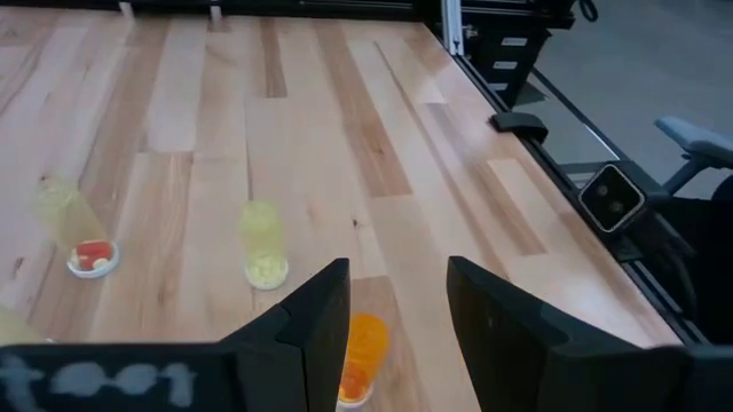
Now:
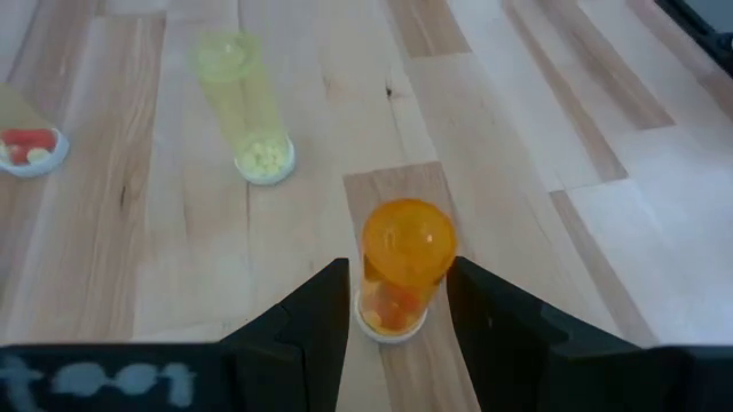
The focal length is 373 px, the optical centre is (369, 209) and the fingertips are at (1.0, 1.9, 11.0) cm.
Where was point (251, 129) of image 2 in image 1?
[258, 248]
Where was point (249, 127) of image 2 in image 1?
[257, 247]
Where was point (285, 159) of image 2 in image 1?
[281, 272]
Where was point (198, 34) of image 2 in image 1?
[217, 170]
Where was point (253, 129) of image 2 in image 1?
[259, 248]
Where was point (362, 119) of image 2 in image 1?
[335, 242]
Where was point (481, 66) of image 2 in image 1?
[419, 205]
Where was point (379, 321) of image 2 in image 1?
[344, 393]
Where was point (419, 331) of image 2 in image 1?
[370, 398]
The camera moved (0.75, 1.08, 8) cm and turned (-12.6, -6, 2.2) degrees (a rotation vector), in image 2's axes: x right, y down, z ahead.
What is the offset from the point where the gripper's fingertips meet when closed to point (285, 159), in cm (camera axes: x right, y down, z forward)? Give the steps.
Same point in image 1: (281, 272)
Lens distortion: small
Corrected for the turn = (281, 272) rotated by (12.6, 6, -2.2) degrees = (323, 191)
Disparity in x = 323 - 285 = 38 px
Pixels from centre = 323 - 369 = -46 px
Depth = (focal length × move right - pixels from centre × move ahead) / disparity = (373 × 0.75 - (-46) × 8) / 38 = (279.75 - (-368)) / 38 = 647.75 / 38 = 17.0 cm
Right of the camera = (x - centre x) × depth / focal length = (285 - 369) × 17.0 / 373 = -3.8 cm
Down from the camera = (y - centre y) × depth / focal length = (159 - 209) × 17.0 / 373 = -2.3 cm
From the fingertips = (right, down, depth) - fingertips = (-3.8, -2.3, 17.0) - (1.0, 1.9, 11.0) = (-4.8, -4.2, 6.0) cm
Would closing now pinch that exact spot? no
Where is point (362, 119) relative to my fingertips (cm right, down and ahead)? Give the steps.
Same point in image 1: (335, 242)
Lens distortion: small
Corrected for the turn = (335, 242) rotated by (12.6, 6, -2.2) degrees = (374, 160)
Disparity in y = 160 - 119 = 41 px
Pixels from centre = 160 - 209 = -49 px
Depth = (focal length × move down - pixels from centre × move ahead) / disparity = (373 × 1.08 - (-49) × 8) / 41 = (402.84 - (-392)) / 41 = 794.84 / 41 = 19.4 cm
Right of the camera = (x - centre x) × depth / focal length = (362 - 369) × 19.4 / 373 = -0.4 cm
Down from the camera = (y - centre y) × depth / focal length = (119 - 209) × 19.4 / 373 = -4.7 cm
From the fingertips = (right, down, depth) - fingertips = (-0.4, -4.7, 19.4) - (1.0, 1.9, 11.0) = (-1.4, -6.6, 8.4) cm
Would closing now pinch that exact spot? no
